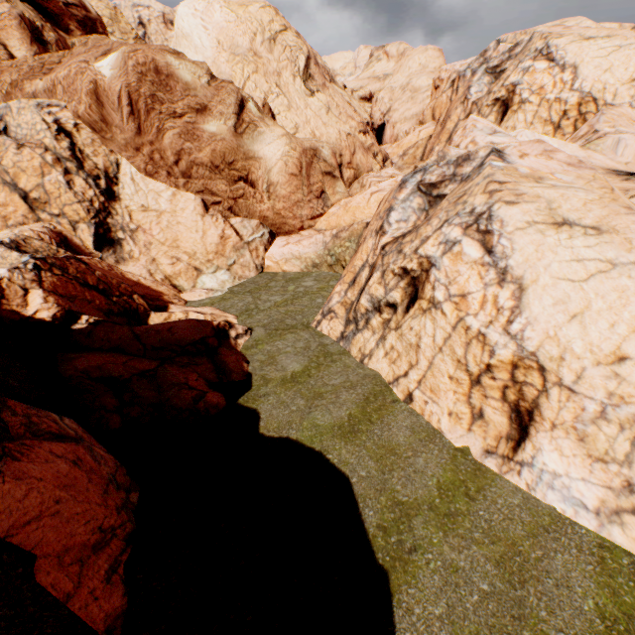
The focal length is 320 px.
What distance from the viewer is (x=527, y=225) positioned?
8.02 metres

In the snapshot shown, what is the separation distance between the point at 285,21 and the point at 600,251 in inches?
1270

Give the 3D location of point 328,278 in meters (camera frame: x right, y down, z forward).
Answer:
(0.75, -2.57, 20.78)

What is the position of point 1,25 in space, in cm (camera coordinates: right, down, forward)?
(-2443, -2259, 2455)

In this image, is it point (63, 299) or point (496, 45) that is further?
point (496, 45)

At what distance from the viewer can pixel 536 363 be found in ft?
24.4

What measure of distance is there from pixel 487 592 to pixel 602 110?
28.7 metres

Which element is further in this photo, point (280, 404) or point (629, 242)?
point (280, 404)

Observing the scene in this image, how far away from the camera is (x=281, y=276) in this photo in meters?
22.1

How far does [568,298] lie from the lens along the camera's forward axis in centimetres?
734

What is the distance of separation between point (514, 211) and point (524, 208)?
0.28 m

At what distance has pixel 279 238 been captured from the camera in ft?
82.3

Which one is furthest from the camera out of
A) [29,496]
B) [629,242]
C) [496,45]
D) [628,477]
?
[496,45]

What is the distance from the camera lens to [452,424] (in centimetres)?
872

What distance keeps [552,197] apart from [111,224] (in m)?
22.3

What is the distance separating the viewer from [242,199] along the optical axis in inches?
907

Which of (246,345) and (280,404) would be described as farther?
(246,345)

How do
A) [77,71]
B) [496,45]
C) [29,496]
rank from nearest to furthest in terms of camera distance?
[29,496]
[77,71]
[496,45]

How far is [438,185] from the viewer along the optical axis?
467 inches

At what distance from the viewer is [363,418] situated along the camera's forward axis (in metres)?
9.56

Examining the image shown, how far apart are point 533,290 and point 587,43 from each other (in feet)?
92.7

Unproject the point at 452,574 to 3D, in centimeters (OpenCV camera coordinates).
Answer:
(255, 485, 598)

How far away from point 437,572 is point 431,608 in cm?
61
